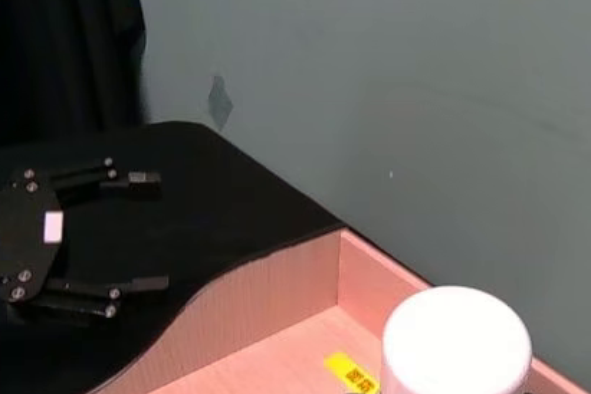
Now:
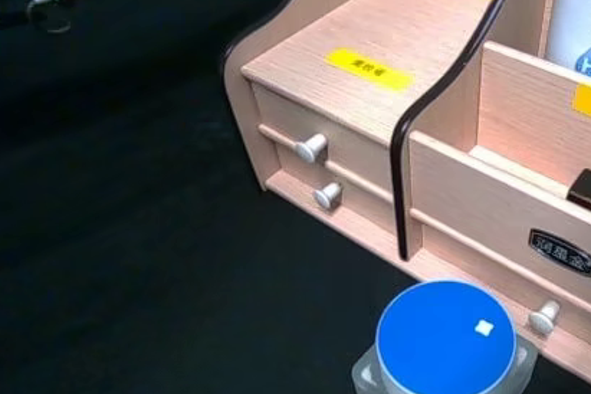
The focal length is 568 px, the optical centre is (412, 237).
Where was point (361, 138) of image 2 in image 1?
out of view
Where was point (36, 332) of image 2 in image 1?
out of view
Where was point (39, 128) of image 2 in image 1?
out of view
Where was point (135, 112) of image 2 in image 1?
out of view
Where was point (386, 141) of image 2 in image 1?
out of view
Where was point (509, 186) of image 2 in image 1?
out of view
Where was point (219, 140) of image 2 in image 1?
out of view
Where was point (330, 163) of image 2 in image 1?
out of view
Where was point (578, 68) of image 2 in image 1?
out of view
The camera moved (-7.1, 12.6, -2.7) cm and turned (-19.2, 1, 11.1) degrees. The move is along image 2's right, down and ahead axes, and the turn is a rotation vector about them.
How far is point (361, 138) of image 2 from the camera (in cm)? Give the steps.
Match in image 1: out of view, so can't triangulate
Depth ≈ 26.5 cm
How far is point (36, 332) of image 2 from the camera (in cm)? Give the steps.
Match in image 1: out of view, so can't triangulate
Depth ≈ 29.0 cm
